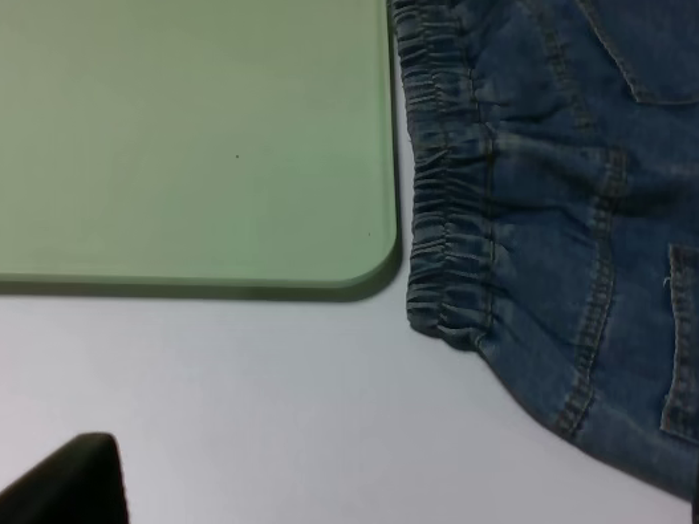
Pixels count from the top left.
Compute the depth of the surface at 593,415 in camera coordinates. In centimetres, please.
About 36.0 cm
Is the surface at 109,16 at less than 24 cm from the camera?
No
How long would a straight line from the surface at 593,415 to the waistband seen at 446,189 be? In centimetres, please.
About 13.2 cm
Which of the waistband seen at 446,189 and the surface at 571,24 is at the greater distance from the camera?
The surface at 571,24
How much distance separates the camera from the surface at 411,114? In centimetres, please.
About 43.8 cm
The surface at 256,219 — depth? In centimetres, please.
About 42.0 cm
